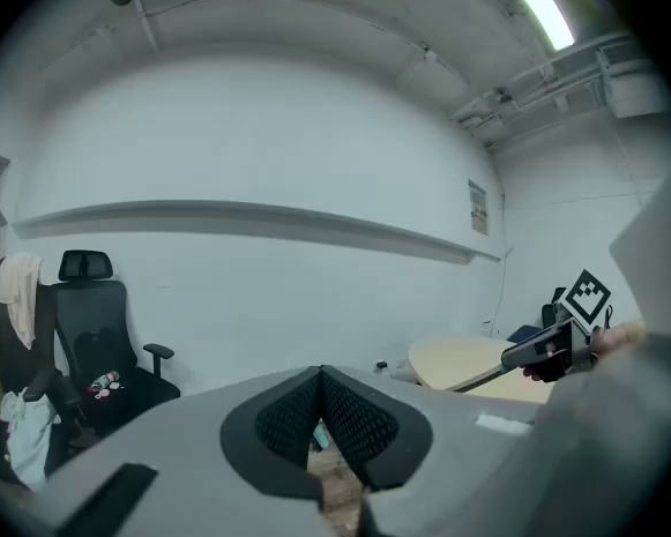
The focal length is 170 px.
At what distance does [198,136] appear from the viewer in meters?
0.72

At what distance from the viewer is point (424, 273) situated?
1496 millimetres

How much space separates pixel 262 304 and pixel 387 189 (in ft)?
3.73

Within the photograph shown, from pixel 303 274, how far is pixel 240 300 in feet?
1.41

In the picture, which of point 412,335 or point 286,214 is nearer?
point 286,214

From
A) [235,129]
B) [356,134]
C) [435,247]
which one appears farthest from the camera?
[435,247]

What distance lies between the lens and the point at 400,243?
54.72 inches

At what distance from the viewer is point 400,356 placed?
1.44 metres

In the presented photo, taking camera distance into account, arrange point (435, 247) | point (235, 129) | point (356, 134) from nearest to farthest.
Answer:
point (235, 129), point (356, 134), point (435, 247)

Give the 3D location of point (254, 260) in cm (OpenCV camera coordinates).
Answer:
(-49.5, -5.3, 100.6)

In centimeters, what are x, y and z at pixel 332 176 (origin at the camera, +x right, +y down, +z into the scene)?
(-1.6, -57.0, 101.3)

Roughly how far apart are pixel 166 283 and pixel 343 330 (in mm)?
1234

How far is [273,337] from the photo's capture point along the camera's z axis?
1.05 meters

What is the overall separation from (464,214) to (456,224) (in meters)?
0.21

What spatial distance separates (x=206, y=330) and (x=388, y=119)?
2.06 metres

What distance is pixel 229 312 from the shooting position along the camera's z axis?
37.44 inches

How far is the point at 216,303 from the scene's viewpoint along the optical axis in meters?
0.92

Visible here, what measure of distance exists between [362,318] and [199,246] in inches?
47.69

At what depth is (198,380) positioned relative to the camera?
2.813ft

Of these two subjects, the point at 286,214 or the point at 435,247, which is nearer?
the point at 286,214

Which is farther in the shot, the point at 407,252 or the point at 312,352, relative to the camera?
the point at 407,252

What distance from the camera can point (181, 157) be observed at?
0.69 m

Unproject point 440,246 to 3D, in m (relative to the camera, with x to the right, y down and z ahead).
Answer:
(1.019, -0.218, 1.575)
